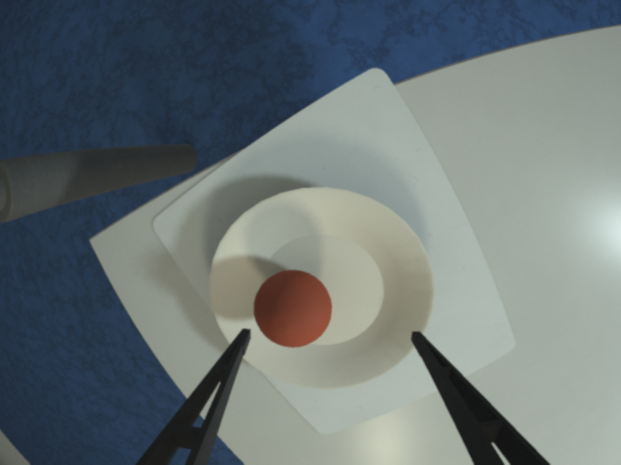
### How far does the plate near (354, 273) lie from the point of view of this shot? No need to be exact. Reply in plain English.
287 millimeters or so.

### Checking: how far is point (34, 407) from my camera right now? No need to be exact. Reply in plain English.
Its depth is about 1485 millimeters.

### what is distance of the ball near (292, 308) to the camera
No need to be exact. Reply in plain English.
It's about 233 millimeters away.

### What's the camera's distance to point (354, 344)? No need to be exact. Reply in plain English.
Its depth is about 305 millimeters.

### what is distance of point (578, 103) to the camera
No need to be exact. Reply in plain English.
Its depth is about 223 millimeters.

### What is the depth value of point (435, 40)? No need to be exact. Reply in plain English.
Maybe 735 millimeters.

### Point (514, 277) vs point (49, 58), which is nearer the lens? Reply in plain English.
Point (514, 277), by the look of it.

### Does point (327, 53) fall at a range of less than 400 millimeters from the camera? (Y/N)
N

